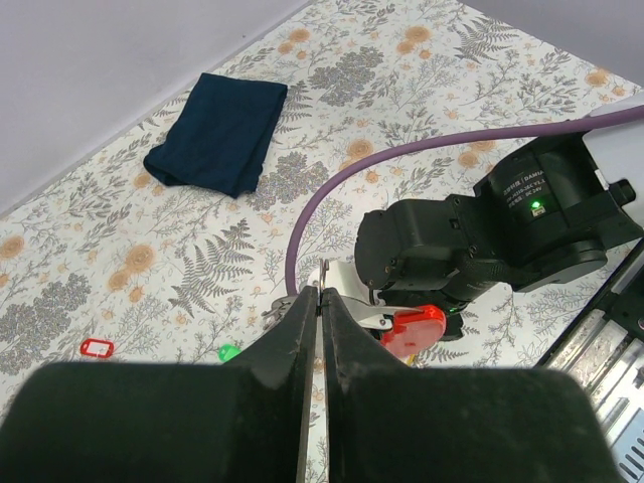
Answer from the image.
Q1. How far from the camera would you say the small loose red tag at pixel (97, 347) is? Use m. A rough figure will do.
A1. Close to 0.51 metres.

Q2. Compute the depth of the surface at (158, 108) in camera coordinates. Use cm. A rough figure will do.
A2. The camera is 70 centimetres from the surface at (158, 108).

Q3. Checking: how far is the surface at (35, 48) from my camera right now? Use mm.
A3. 536 millimetres, roughly.

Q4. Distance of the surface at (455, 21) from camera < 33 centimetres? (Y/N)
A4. N

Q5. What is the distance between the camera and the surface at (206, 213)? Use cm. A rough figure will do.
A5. 58 centimetres from the camera.

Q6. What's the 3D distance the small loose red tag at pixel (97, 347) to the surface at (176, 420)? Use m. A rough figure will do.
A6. The distance is about 0.57 metres.

